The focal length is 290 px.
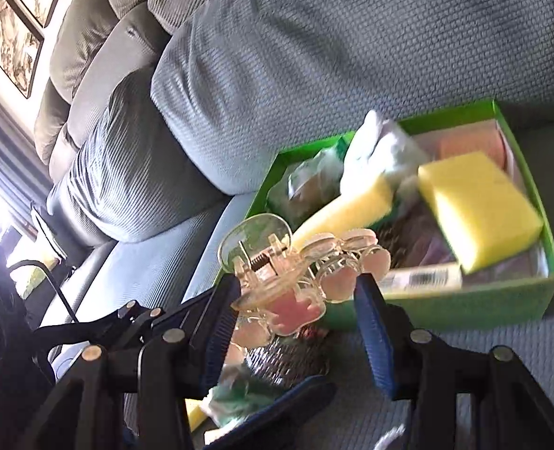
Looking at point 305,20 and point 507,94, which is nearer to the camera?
point 507,94

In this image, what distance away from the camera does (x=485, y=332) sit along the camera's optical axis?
16.2cm

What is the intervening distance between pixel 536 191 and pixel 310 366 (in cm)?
20.7

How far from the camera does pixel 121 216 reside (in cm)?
67.3

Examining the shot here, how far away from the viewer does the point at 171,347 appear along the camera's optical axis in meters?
0.08

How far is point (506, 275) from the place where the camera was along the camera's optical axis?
139 millimetres

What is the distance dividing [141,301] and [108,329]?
0.41 meters

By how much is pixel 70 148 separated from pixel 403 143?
4.056 feet

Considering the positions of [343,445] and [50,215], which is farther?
[50,215]

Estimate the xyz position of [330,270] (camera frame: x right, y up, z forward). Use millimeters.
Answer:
(24, -21, 129)

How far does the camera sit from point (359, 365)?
21.0cm

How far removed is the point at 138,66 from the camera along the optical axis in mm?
553

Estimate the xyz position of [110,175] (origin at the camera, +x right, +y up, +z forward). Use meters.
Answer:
(-0.379, 0.106, 0.573)

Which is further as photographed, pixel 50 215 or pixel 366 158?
pixel 50 215

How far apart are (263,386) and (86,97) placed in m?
0.97

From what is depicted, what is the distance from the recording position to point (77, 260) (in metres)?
1.18

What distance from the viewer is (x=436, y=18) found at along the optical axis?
19.0 centimetres

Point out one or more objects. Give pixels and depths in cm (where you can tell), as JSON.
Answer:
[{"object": "clear hair clip", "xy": [291, 276]}, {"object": "green box", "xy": [438, 307], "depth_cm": 15.6}]
